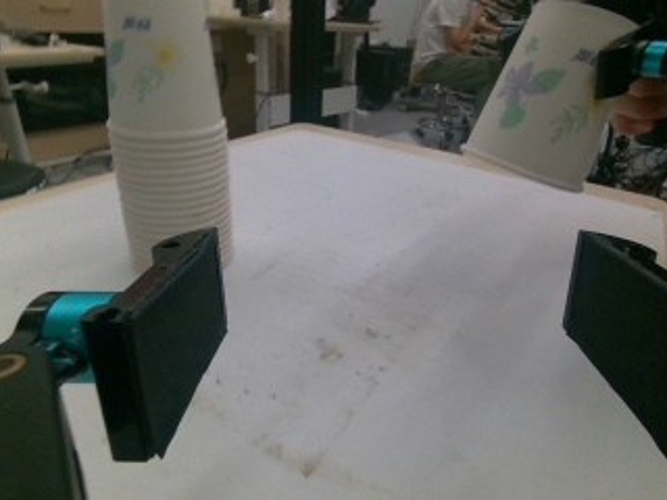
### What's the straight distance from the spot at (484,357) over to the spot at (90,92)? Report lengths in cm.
Close to 274.7 centimetres.

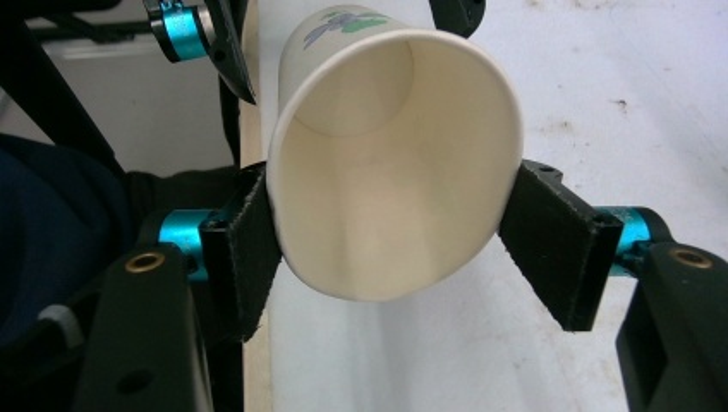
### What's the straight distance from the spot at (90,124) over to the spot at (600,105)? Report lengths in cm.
Close to 51.2 centimetres.

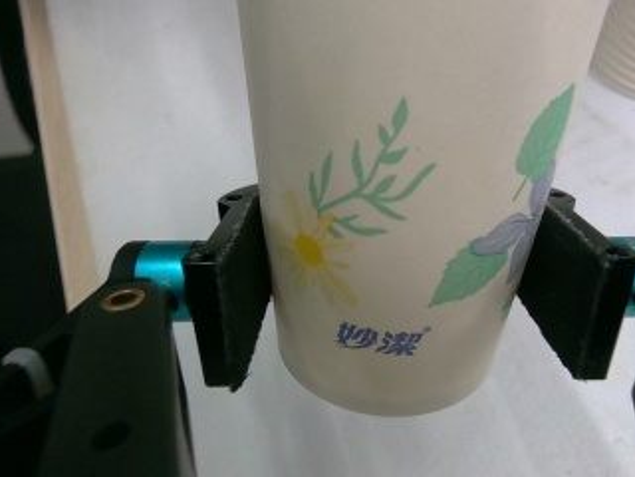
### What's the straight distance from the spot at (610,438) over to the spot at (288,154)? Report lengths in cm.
Close to 15.7 centimetres.

